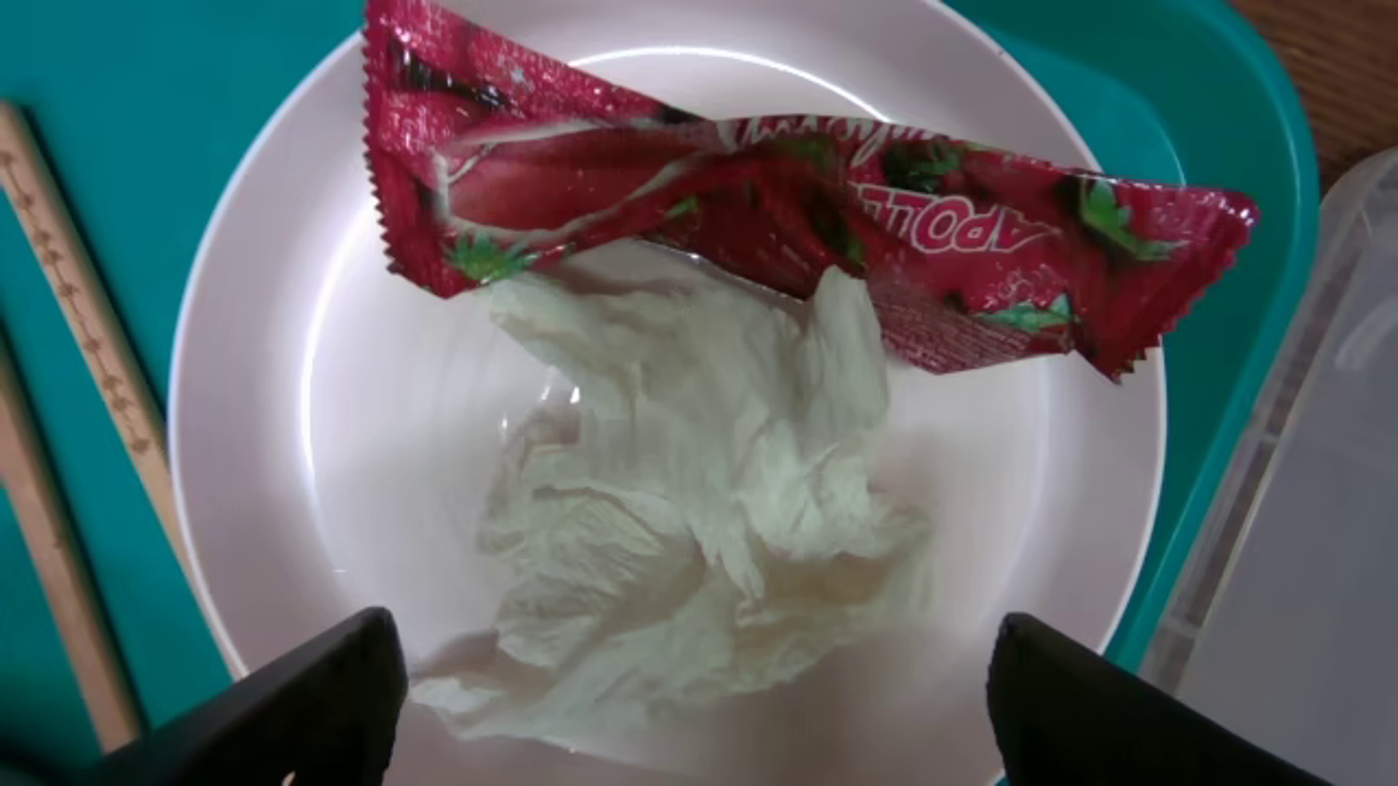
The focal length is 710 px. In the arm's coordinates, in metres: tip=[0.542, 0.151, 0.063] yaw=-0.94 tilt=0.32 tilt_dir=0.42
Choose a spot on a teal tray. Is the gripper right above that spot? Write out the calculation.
Teal tray: pixel (153, 84)
Going straight down, the gripper lands at: (675, 521)
Error right in the picture ≈ -0.106 m
Error up in the picture ≈ 0.091 m
Picture right, in the arm's axes = (cos(yaw), sin(yaw)) = (cos(-0.94), sin(-0.94)) = (0.590, -0.808)
Picture up, in the arm's axes = (-sin(yaw), cos(yaw)) = (0.808, 0.590)
Move = error right · picture right + error up · picture up = -0.106 · (0.590, -0.808) + 0.091 · (0.808, 0.590) = (0.011, 0.139) m
Target = tip + move = (0.542, 0.151) + (0.011, 0.139) = (0.553, 0.290) m
Distance to move = √(0.011² + 0.139²) = 0.139 m
Lined up (within 0.02 m)? 0.139 ≥ 0.02, so no
